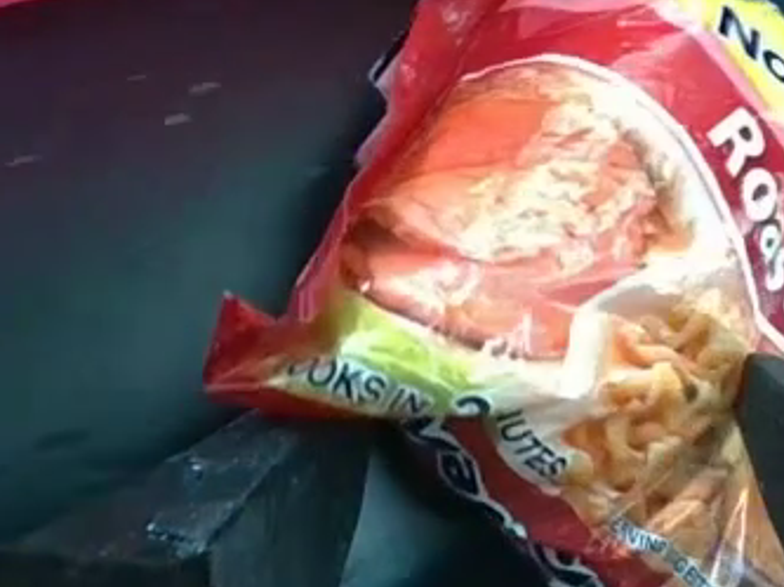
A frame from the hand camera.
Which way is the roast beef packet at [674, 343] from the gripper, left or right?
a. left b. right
b

